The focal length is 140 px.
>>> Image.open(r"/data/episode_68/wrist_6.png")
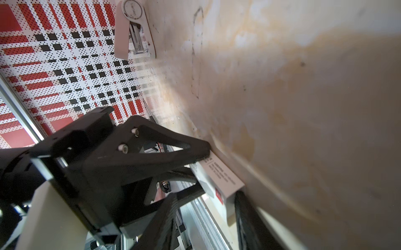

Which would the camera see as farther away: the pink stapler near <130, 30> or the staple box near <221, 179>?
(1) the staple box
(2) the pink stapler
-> 2
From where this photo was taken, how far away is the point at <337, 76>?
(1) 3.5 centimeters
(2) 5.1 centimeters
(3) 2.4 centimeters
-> 1
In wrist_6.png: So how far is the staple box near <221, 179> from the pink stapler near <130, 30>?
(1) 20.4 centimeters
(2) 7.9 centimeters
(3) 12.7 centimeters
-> 1
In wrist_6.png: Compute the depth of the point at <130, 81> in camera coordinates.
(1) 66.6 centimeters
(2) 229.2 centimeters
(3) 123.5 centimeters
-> 1
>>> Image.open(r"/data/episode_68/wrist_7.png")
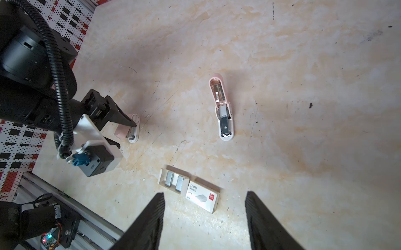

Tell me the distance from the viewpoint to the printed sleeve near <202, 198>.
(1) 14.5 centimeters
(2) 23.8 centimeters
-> 2
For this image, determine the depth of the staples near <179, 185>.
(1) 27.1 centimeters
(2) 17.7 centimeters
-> 1
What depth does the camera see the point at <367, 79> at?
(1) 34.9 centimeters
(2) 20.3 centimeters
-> 2
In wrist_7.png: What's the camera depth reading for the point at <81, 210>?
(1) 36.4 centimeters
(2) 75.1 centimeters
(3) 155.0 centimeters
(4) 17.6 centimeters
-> 1
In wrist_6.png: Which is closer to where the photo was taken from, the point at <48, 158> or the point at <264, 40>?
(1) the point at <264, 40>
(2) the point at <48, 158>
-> 1
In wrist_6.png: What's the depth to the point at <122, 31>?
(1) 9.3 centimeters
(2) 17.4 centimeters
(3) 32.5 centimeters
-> 2
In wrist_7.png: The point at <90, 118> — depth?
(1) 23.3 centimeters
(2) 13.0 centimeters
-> 1
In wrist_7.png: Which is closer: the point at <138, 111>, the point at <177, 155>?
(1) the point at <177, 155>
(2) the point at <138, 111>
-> 1
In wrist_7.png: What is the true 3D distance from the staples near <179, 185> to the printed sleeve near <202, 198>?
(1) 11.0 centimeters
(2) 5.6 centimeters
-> 2
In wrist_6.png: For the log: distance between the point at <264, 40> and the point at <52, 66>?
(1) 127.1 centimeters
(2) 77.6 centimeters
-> 2
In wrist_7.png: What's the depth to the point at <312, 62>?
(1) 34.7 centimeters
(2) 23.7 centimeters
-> 2
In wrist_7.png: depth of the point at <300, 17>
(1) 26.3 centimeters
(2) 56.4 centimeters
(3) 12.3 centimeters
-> 1
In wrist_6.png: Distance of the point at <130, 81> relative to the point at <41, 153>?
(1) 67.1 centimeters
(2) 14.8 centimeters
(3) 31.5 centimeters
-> 1
